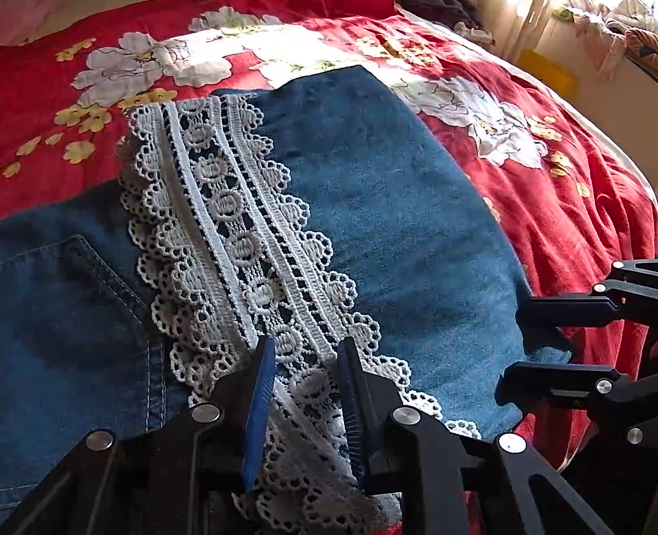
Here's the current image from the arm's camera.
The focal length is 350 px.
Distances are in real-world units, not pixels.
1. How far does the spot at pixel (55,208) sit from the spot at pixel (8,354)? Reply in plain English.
The distance is about 7.1 cm.
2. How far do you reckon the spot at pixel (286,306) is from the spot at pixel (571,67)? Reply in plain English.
Just about 181.9 cm.
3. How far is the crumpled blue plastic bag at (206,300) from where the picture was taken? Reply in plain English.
I don't see the crumpled blue plastic bag anywhere in the frame.
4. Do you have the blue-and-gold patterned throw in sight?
no
